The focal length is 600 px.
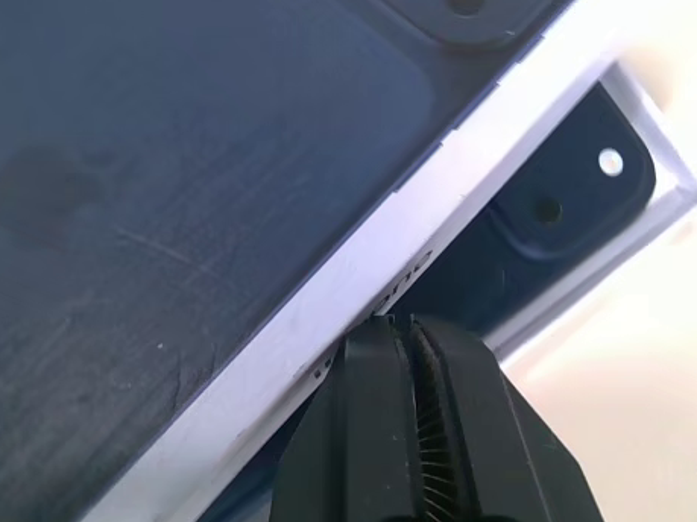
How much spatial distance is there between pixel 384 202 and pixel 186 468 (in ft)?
0.158

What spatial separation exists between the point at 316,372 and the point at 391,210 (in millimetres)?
27

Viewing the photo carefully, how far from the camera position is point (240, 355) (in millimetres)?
85

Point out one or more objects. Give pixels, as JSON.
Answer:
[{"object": "white box", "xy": [629, 219]}, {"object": "phone", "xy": [564, 196]}]

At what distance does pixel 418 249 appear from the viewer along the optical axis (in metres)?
0.092

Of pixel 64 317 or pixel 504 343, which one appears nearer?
pixel 64 317

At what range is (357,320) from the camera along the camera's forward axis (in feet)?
0.292

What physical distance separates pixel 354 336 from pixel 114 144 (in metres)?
0.048

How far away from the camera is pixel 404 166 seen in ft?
0.310

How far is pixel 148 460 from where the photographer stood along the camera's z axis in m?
0.080

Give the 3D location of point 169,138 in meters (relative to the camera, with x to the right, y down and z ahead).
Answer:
(-0.028, -0.019, 0.095)

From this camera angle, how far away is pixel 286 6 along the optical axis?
0.102 m

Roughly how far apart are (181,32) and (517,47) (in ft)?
0.180

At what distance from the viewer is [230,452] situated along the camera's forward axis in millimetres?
84

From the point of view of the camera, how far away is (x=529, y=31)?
0.100m

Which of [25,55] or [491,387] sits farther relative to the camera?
[25,55]

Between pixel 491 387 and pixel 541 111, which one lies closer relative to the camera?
pixel 491 387

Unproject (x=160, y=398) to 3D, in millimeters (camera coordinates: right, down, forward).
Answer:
(-27, 19, 84)
